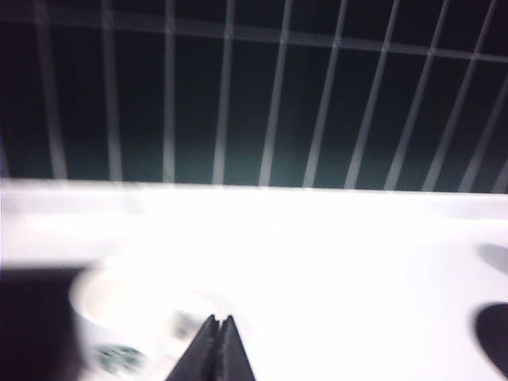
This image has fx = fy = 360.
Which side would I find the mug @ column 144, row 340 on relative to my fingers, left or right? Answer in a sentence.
Horizontally, the mug @ column 144, row 340 is offset from the gripper to the left.
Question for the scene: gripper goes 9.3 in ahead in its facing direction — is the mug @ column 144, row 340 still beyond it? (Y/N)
N
